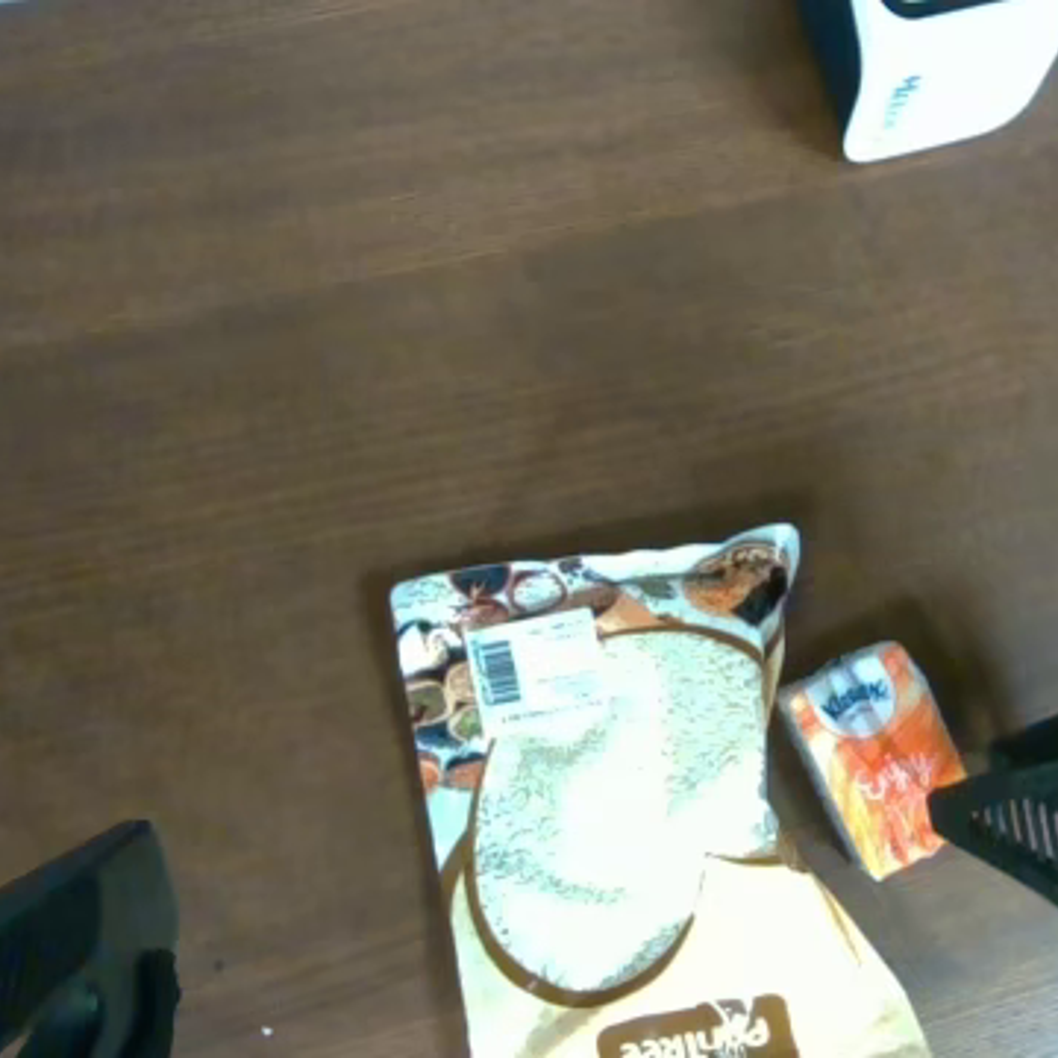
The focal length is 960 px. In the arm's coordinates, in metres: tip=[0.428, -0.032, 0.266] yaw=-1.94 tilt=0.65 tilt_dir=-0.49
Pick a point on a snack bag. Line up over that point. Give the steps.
Snack bag: pixel (653, 941)
Where the gripper would land: (584, 758)
Gap right in the image: about 0.027 m
Gap up in the image: about -0.064 m
Image right, in the arm's axes = (cos(yaw), sin(yaw)) = (cos(-1.94), sin(-1.94)) = (-0.361, -0.933)
Image up, in the arm's axes = (-sin(yaw), cos(yaw)) = (0.933, -0.361)
Move = gap right * image right + gap up * image up = 0.027 * (-0.361, -0.933) + (-0.064) * (0.933, -0.361) = (-0.069, -0.002) m
New position = tip + move = (0.428, -0.032) + (-0.069, -0.002) = (0.359, -0.034) m
Distance to move = sqrt((-0.069)^2 + (-0.002)^2) = 0.069 m
Lined up to begin with (within 0.02 m)? 0.069 >= 0.02, so no
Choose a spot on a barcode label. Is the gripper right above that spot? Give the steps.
Barcode label: pixel (536, 656)
Where the gripper would land: (584, 758)
Gap right in the image: about -0.019 m
Gap up in the image: about 0.037 m
Image right, in the arm's axes = (cos(yaw), sin(yaw)) = (cos(-1.94), sin(-1.94)) = (-0.361, -0.933)
Image up, in the arm's axes = (-sin(yaw), cos(yaw)) = (0.933, -0.361)
Move = gap right * image right + gap up * image up = -0.019 * (-0.361, -0.933) + 0.037 * (0.933, -0.361) = (0.041, 0.004) m
New position = tip + move = (0.428, -0.032) + (0.041, 0.004) = (0.469, -0.028) m
Distance to move = sqrt(0.041^2 + 0.004^2) = 0.041 m
Lined up (within 0.02 m)? 0.041 >= 0.02, so no
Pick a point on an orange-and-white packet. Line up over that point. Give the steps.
Orange-and-white packet: pixel (862, 715)
Where the gripper would land: (584, 758)
Gap right in the image: about 0.102 m
Gap up in the image: about 0.017 m
Image right, in the arm's axes = (cos(yaw), sin(yaw)) = (cos(-1.94), sin(-1.94)) = (-0.361, -0.933)
Image up, in the arm's axes = (-sin(yaw), cos(yaw)) = (0.933, -0.361)
Move = gap right * image right + gap up * image up = 0.102 * (-0.361, -0.933) + 0.017 * (0.933, -0.361) = (-0.021, -0.101) m
New position = tip + move = (0.428, -0.032) + (-0.021, -0.101) = (0.407, -0.133) m
Distance to move = sqrt((-0.021)^2 + (-0.101)^2) = 0.103 m
Lined up to begin with (within 0.02 m)? 0.103 >= 0.02, so no
